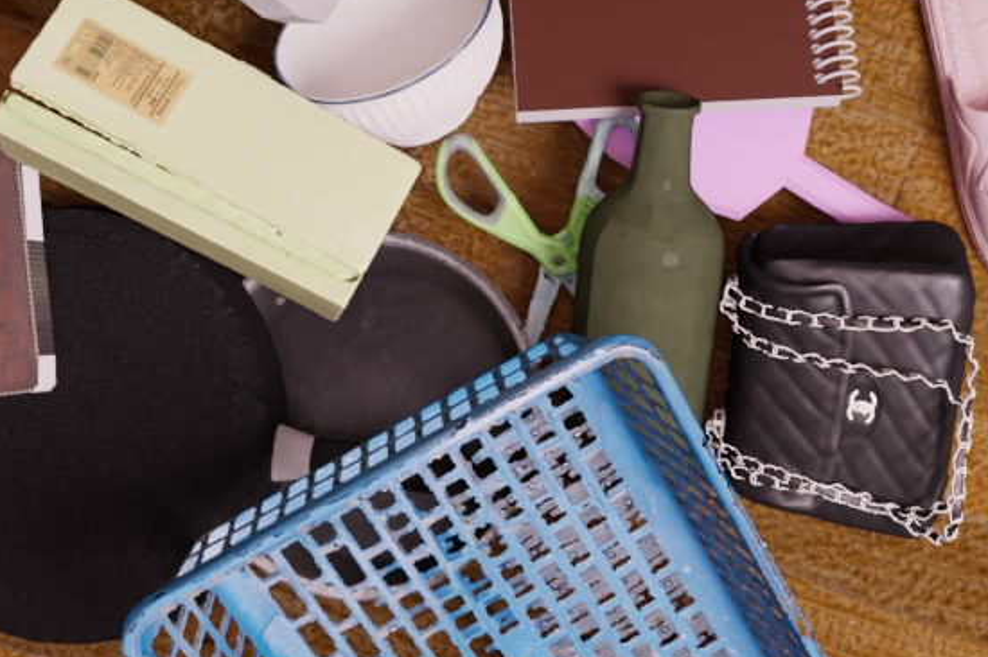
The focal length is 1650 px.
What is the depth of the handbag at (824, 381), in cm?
82.1
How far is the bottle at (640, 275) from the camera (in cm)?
82.1
